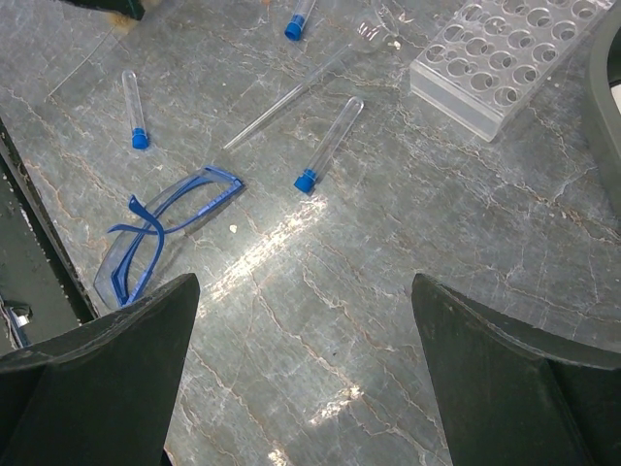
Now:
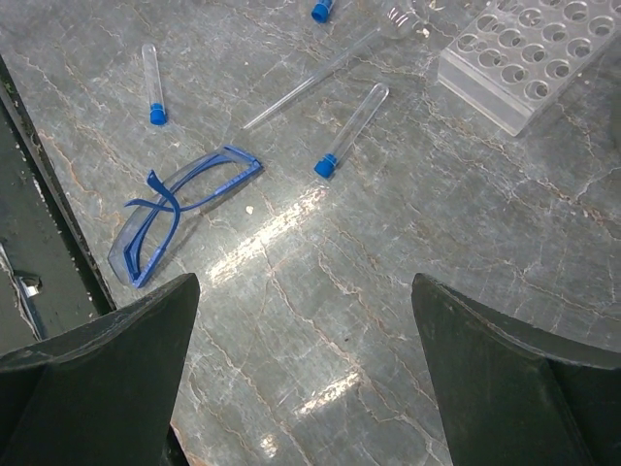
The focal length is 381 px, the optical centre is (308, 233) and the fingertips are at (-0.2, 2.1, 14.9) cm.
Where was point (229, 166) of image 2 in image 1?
[211, 186]
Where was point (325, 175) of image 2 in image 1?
[305, 190]
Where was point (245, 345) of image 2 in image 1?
[234, 364]
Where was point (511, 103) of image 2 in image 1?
[482, 110]
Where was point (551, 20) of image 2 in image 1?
[517, 27]
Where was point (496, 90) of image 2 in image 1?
[466, 98]
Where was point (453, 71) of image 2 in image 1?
[424, 81]
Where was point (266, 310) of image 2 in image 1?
[254, 328]
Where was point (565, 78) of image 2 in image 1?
[533, 82]
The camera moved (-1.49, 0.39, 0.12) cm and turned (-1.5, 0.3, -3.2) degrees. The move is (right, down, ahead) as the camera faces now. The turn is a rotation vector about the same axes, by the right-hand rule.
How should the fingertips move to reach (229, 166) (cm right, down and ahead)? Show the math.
In image 1: (211, 186)
Lens distortion: small
Without the rotation = (211, 186) rotated by (1.5, -0.3, 3.2) degrees = (212, 170)
Disparity in x = 212 - 229 = -17 px
Pixels from centre = 212 - 308 = -96 px
Depth = (focal length * move right - pixels from centre * move ahead) / disparity = (381 * (-1.49) - (-96) * 0.12) / (-17) = (-567.69 - (-11.52)) / (-17) = -556.17 / (-17) = 32.7 cm
Right of the camera = (x - centre x) * depth / focal length = (229 - 308) * 32.7 / 381 = -6.8 cm
Down from the camera = (y - centre y) * depth / focal length = (166 - 233) * 32.7 / 381 = -5.8 cm
Offset = (right, down, depth) - fingertips = (-6.8, -5.8, 32.7) - (-0.2, 2.1, 14.9) = (-6.6, -7.9, 17.8) cm
Between the fingers? no
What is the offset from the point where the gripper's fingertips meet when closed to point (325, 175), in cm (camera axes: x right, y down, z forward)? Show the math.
In image 1: (305, 190)
Lens distortion: small
Without the rotation = (305, 190) rotated by (1.5, -0.3, 3.2) degrees = (306, 180)
Disparity in x = 306 - 325 = -19 px
Pixels from centre = 306 - 308 = -2 px
Depth = (focal length * move right - pixels from centre * move ahead) / disparity = (381 * (-1.49) - (-2) * 0.12) / (-19) = (-567.69 - (-0.24)) / (-19) = -567.45 / (-19) = 29.9 cm
Right of the camera = (x - centre x) * depth / focal length = (325 - 308) * 29.9 / 381 = 1.3 cm
Down from the camera = (y - centre y) * depth / focal length = (175 - 233) * 29.9 / 381 = -4.6 cm
Offset = (right, down, depth) - fingertips = (1.3, -4.6, 29.9) - (-0.2, 2.1, 14.9) = (1.5, -6.7, 15.0) cm
Between the fingers? no
